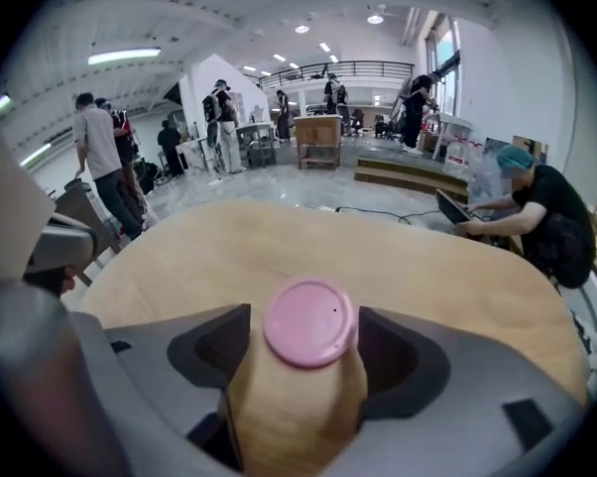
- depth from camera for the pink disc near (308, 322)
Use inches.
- The estimated depth of the pink disc near (308, 322) from the camera is 4.4 in.
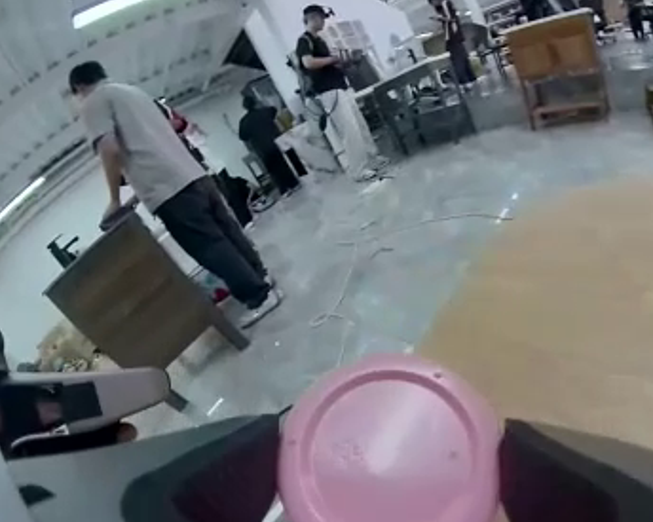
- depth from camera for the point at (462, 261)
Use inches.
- The estimated depth of the point at (462, 261) from the camera is 38.0 in.
